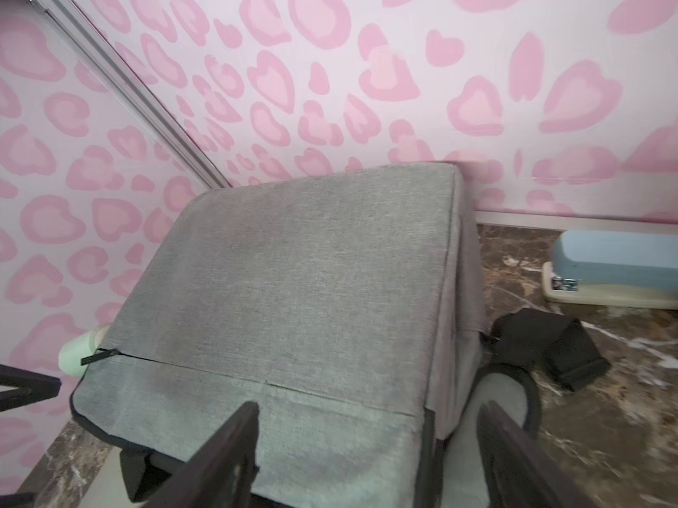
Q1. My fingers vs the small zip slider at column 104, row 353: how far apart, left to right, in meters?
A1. left 0.296

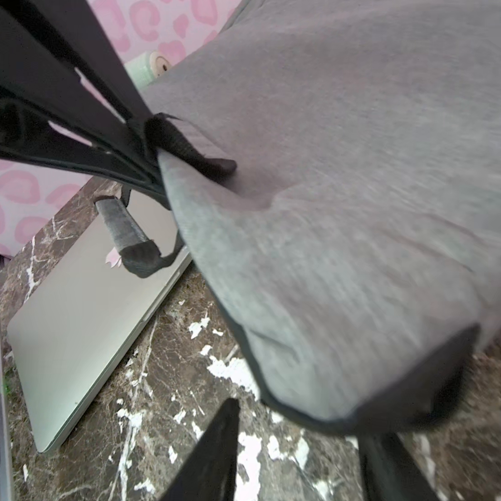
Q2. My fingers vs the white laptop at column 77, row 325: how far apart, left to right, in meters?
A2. left 0.233

